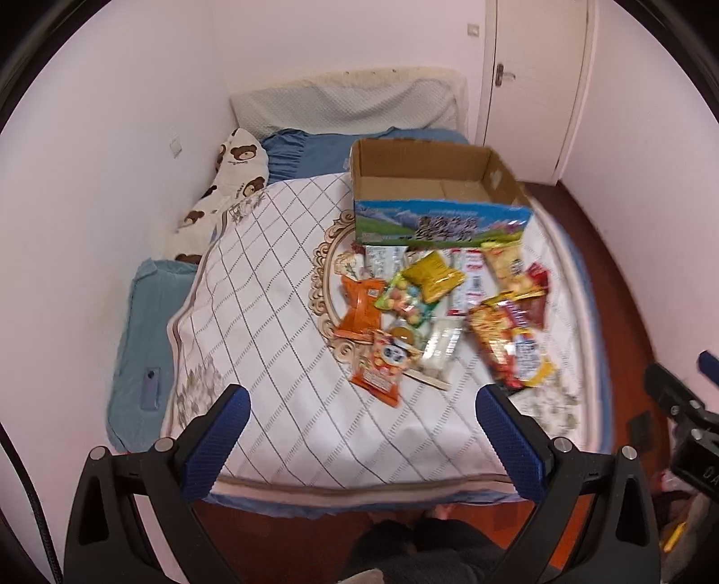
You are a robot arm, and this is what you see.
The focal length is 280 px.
> Please tell me the depth of the orange packet at [360, 308] as seen from the camera. Measure in mm.
416
> From the camera's point of view, is pixel [277, 207] or pixel [454, 473] farther away?
pixel [277, 207]
> How far does the cardboard box lie from the point of view of this shot? Measure in mm.
400
> Is a white quilted blanket visible?
Yep.
> Point to any snacks, then give the depth in mm.
[440, 346], 374 millimetres
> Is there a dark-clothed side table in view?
Nope.
